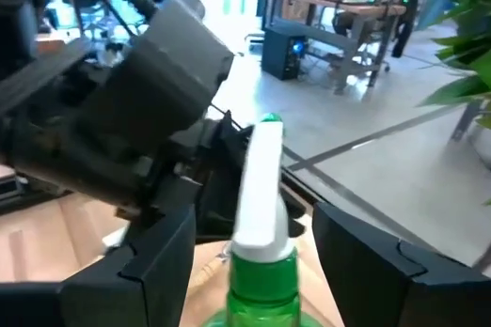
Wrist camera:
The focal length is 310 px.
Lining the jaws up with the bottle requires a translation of 0.0 in to the right and 1.6 in down.
